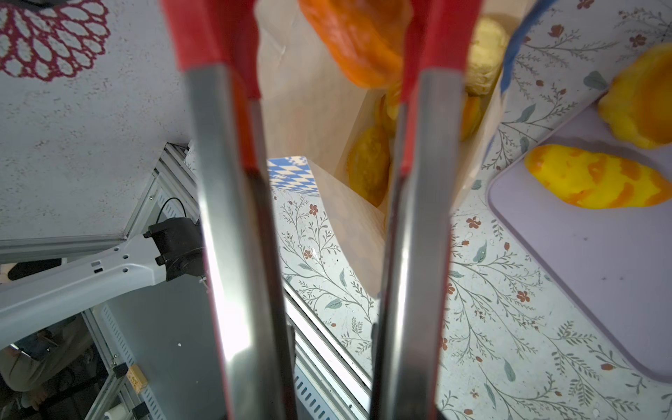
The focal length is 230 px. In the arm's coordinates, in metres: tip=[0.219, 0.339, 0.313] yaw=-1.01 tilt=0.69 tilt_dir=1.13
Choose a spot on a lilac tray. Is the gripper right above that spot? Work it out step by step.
Lilac tray: at (603, 252)
Spot straight below the gripper: (409, 257)
Offset right in the picture ≈ 0.221 m
Offset up in the picture ≈ 0.014 m
Picture right, in the arm's axes = (cos(yaw), sin(yaw)) = (cos(-1.01), sin(-1.01)) = (0.532, -0.847)
Picture up, in the arm's axes = (-sin(yaw), cos(yaw)) = (0.847, 0.532)
Move = offset right × picture right + offset up × picture up = 0.221 × (0.532, -0.847) + 0.014 × (0.847, 0.532) = (0.129, -0.180) m
New position = tip + move = (0.219, 0.339) + (0.129, -0.180) = (0.348, 0.159) m
Distance to move = √(0.129² + (-0.180)²) = 0.221 m
Lined up (within 0.02 m)? 0.221 ≥ 0.02, so no
